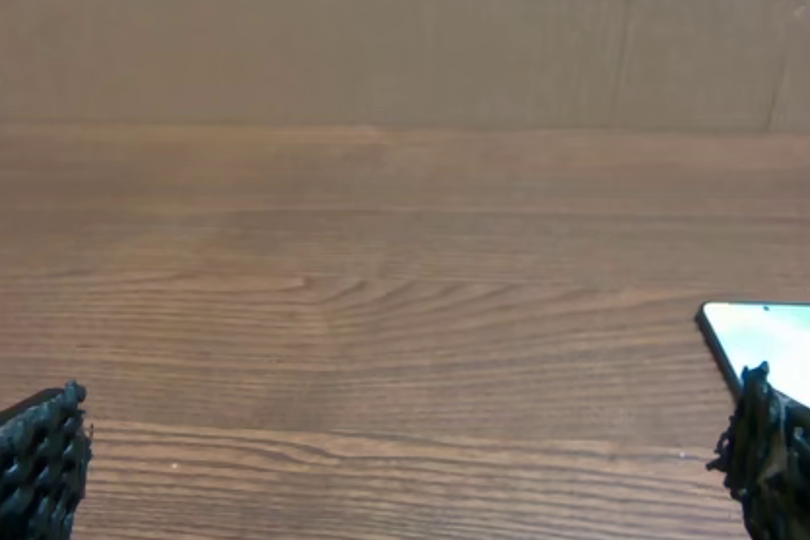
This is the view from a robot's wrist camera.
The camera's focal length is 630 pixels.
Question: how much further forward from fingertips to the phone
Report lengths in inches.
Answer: 8

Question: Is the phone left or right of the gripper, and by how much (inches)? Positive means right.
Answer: +9

